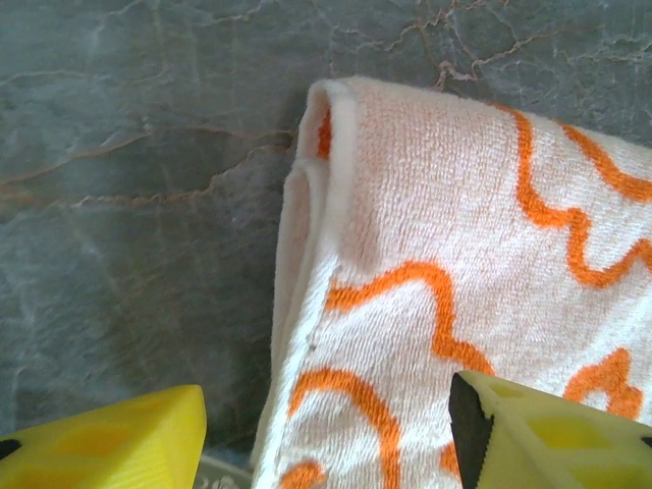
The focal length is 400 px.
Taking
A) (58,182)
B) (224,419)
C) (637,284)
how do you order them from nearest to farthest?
(58,182) → (224,419) → (637,284)

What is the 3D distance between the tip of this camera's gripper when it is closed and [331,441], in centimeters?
2.7

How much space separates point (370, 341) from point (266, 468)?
0.142 ft

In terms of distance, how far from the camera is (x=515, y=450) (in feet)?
0.20

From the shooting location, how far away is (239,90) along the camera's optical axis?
10.5 cm

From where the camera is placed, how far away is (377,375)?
0.370 ft

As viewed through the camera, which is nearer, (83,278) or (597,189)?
(83,278)

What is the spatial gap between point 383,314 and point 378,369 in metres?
0.02

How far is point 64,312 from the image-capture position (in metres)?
0.10

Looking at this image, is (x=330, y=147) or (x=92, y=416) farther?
(x=330, y=147)

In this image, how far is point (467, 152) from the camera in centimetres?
10.5

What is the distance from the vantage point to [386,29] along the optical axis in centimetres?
11.5

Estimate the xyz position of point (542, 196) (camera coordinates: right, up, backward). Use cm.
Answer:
(6.6, 1.5, -11.9)

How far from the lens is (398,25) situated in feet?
0.38

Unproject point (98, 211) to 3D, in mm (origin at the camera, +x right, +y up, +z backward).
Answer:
(-55, 8, -99)

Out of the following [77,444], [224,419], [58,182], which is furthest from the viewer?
[224,419]

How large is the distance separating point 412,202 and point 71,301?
0.09 m

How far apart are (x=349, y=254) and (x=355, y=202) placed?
13mm

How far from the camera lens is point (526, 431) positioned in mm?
65

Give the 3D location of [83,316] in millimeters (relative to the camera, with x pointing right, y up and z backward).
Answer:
(-61, -18, -102)

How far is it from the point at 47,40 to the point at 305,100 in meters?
0.06

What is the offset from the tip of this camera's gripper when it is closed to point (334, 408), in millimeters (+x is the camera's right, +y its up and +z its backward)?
(3, -10, -16)

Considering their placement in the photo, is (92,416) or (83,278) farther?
(83,278)

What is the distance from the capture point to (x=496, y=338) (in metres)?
0.13

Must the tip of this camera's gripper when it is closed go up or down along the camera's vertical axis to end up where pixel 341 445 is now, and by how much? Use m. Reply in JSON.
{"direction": "down", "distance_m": 0.022}

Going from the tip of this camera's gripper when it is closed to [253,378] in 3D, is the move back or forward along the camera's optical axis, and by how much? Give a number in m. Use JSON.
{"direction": "forward", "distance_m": 0.028}

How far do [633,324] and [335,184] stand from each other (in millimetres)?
133
